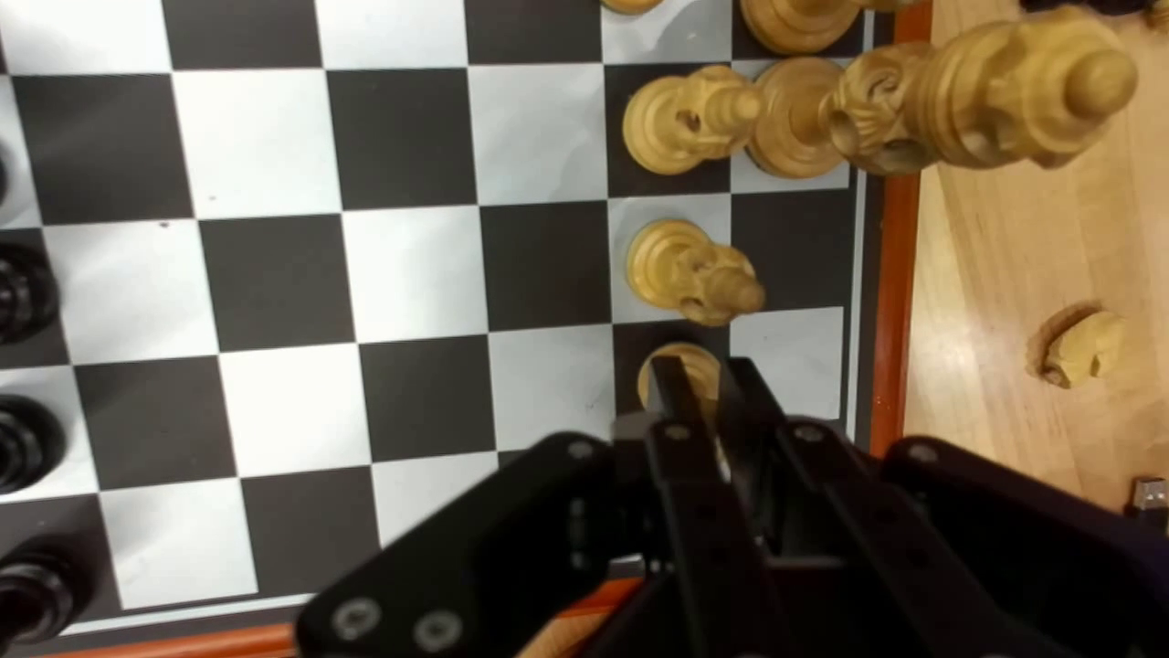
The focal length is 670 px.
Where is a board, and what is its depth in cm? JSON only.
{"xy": [548, 261], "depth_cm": 21.1}
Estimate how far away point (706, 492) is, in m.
0.10
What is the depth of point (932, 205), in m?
0.25
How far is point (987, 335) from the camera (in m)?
0.26
